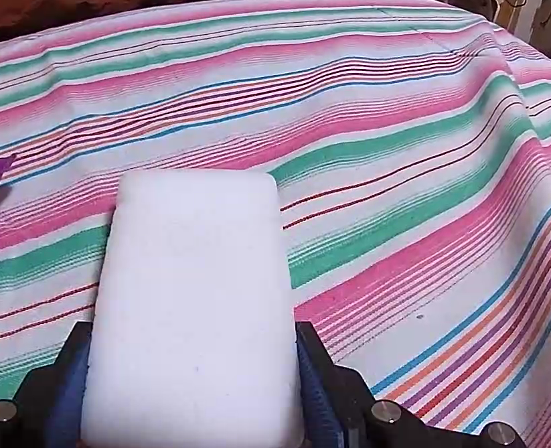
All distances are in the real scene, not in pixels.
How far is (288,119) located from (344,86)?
58 millimetres

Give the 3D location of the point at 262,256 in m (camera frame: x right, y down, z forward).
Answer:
(-0.004, 0.010, 0.128)

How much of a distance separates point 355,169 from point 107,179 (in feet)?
0.375

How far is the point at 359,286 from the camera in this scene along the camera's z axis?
5.84 inches

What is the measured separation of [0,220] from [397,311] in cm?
16.1

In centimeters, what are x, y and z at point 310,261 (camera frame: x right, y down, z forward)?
(1.3, 1.4, 15.3)

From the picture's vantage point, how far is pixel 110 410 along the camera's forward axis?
3.56 inches

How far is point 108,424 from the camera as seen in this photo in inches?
3.50

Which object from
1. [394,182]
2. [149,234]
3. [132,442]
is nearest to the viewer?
[132,442]

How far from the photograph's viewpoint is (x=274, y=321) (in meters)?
0.114

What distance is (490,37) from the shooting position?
36.5 cm

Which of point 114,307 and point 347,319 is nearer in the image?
point 114,307

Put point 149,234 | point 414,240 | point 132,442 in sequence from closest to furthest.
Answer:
1. point 132,442
2. point 149,234
3. point 414,240

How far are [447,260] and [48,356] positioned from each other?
0.154 m

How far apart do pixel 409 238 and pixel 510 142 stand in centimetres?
10.5

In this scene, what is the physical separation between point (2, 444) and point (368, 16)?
415 mm

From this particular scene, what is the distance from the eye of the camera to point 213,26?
0.963ft

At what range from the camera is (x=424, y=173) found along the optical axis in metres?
0.201

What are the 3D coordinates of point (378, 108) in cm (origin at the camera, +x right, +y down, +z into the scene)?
(6.3, -6.7, 23.5)

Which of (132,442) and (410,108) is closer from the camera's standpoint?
(132,442)

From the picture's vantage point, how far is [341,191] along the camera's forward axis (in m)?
0.181

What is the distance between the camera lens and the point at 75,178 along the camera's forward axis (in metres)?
0.165

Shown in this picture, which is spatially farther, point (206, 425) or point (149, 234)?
point (149, 234)
